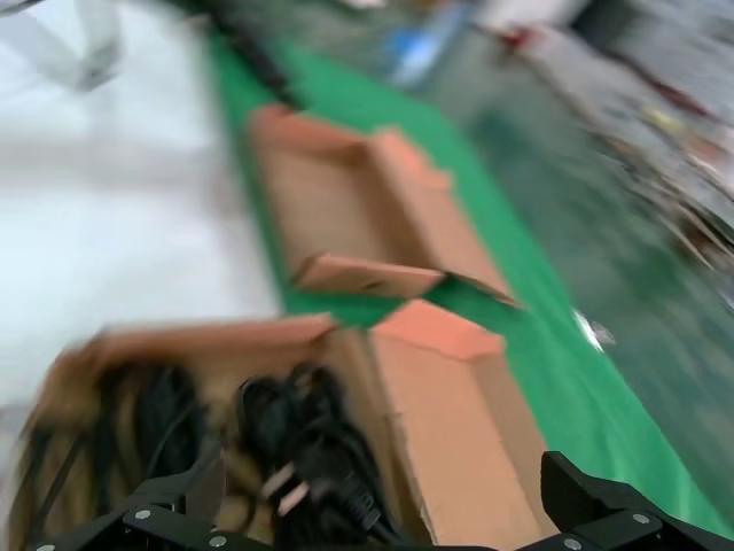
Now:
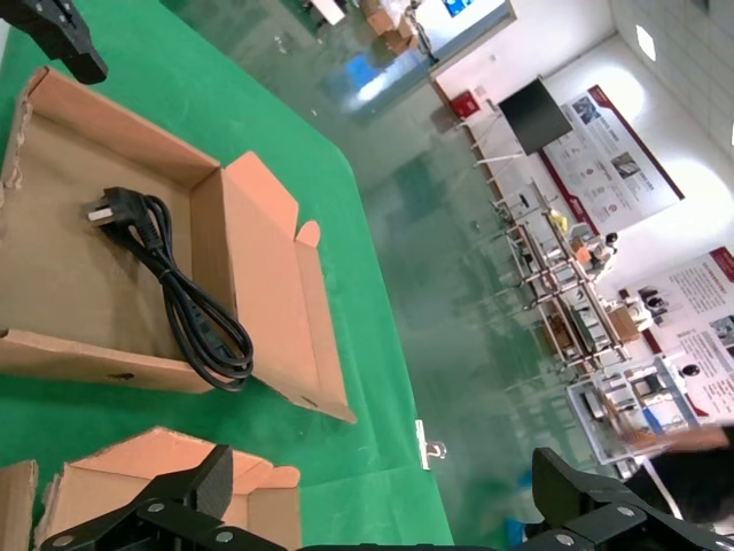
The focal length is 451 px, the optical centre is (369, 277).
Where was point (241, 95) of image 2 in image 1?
[349, 88]
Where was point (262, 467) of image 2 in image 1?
[476, 333]
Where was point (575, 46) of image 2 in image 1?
out of view
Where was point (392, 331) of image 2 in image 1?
[529, 243]
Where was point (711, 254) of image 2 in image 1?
out of view
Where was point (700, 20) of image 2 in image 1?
out of view
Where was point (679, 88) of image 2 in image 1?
out of view
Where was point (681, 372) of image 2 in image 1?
out of view
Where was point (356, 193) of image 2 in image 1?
[459, 141]
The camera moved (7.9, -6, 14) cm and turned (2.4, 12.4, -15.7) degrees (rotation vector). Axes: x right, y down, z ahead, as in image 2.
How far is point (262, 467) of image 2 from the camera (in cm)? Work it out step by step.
Match in image 1: (476, 333)
Lens distortion: small
Without the rotation = (476, 333) rotated by (-2.4, -12.4, 15.7) degrees = (357, 364)
Parallax in y = 364 − 467 = -103 px
Pixels from centre = 364 − 277 = 87 px
Depth = (focal length × move down − pixels from centre × move ahead) ÷ parallax = (451 × (-6) − 87 × 14) ÷ (-103) = (-2706 − 1218) ÷ (-103) = -3924 ÷ (-103) = 38.1 cm
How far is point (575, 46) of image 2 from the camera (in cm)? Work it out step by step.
Match in image 1: out of view, so can't triangulate
Depth ≈ 602.9 cm
